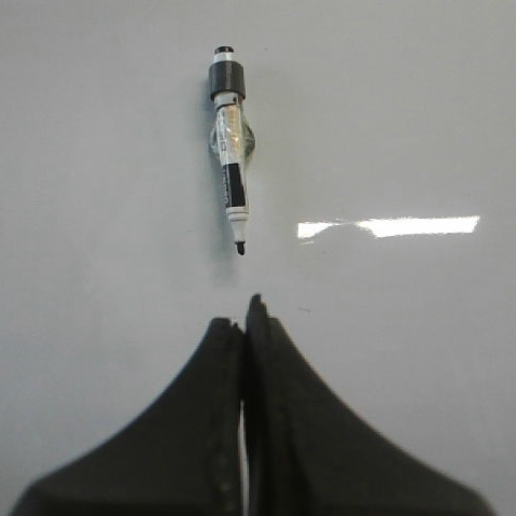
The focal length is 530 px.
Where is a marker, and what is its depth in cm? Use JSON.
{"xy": [233, 142], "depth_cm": 33.9}
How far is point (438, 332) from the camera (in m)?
0.35
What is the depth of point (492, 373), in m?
0.35
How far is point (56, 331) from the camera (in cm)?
35.9
